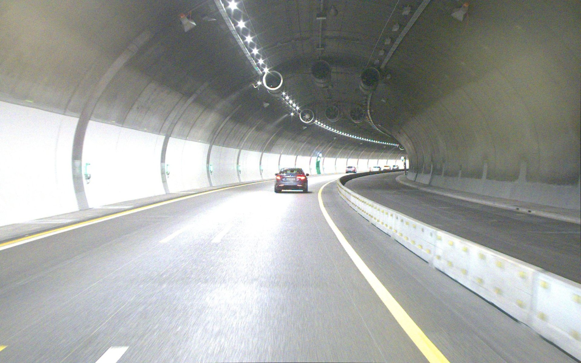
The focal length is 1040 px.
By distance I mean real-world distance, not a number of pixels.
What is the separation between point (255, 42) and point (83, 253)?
33243 mm

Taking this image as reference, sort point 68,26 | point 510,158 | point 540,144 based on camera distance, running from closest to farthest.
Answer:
point 68,26 → point 540,144 → point 510,158

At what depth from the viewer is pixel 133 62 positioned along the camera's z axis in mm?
35138

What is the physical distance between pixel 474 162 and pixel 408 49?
11407 millimetres

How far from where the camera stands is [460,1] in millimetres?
36152

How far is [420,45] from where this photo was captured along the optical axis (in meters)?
49.5

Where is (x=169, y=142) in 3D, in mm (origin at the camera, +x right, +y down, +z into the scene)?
(-6060, -1793, 52821)

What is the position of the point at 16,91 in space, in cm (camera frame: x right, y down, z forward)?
(-657, -208, 2505)

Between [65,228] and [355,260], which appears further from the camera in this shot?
[65,228]

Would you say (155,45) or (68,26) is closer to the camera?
(68,26)

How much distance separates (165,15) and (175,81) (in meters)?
11.7

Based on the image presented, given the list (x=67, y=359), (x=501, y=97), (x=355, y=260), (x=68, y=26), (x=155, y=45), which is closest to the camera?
(x=67, y=359)

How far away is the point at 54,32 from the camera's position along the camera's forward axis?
2511 centimetres

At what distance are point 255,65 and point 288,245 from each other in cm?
3957

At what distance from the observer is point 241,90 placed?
65080 mm

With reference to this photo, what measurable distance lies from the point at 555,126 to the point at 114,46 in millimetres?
17513

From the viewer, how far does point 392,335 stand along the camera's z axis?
9.33 m

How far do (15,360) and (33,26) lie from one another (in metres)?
16.4

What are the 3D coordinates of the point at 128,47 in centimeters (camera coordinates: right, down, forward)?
(-505, -409, 3270)

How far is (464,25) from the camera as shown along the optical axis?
3960 cm

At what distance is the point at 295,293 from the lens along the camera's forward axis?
1224 centimetres

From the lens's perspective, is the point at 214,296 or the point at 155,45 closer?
the point at 214,296

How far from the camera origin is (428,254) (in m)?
17.0
